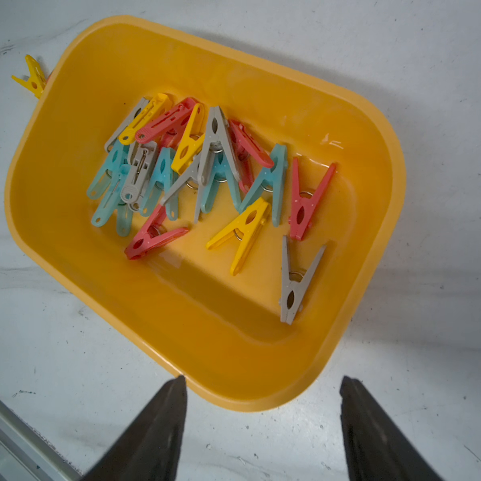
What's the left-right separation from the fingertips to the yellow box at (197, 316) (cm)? left 5.2 centimetres
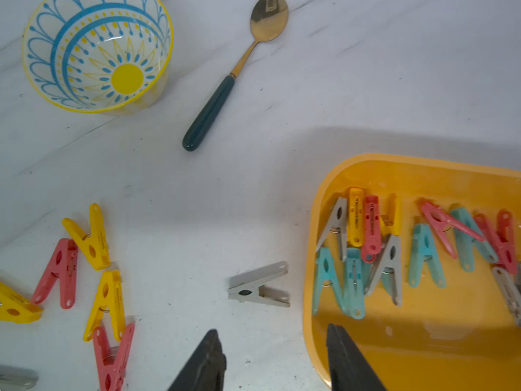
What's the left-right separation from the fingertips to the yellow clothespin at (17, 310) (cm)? left 21.3 centimetres
